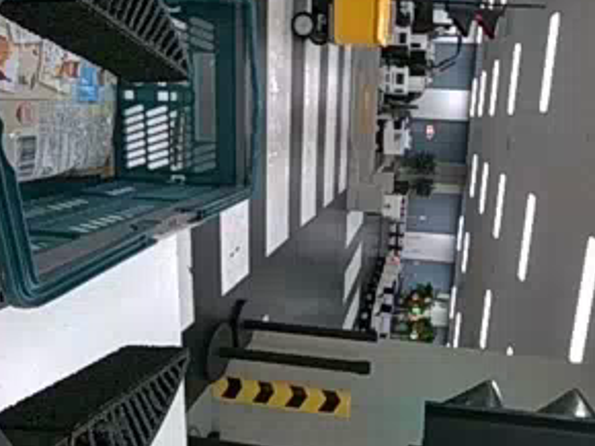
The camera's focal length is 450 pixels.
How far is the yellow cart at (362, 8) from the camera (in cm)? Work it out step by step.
Actual size: about 60.4 cm
Opposite edges: (312, 8), (390, 8)
Size in pixels = 390 - 312 = 78 px
Depth = focal length * actual size / size in pixels = 450 * 60.4 / 78 = 348.5 cm
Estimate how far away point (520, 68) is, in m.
7.668
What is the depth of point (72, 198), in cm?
38.0
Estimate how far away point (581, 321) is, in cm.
405.7
